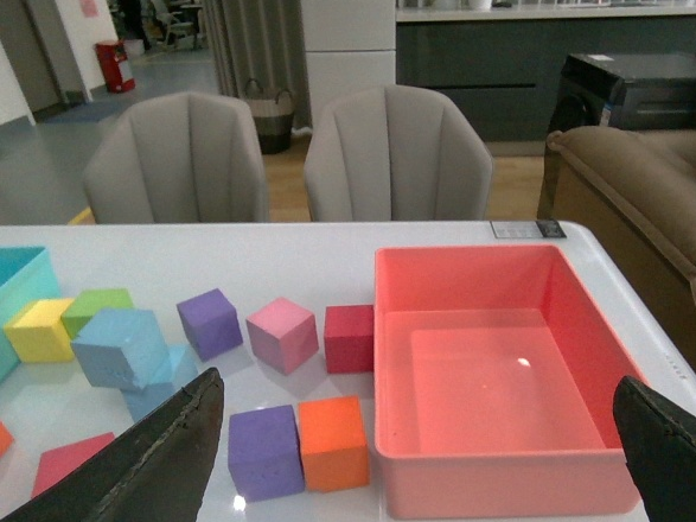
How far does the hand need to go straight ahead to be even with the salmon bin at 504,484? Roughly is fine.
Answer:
Around 18 centimeters to go.
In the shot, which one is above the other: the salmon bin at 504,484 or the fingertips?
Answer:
The fingertips appear above the salmon bin at 504,484 in the shot.
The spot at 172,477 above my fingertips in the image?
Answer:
No.
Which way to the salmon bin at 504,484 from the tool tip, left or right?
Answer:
I'm going with right.
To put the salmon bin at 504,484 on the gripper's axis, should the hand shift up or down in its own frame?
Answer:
You'd move down.
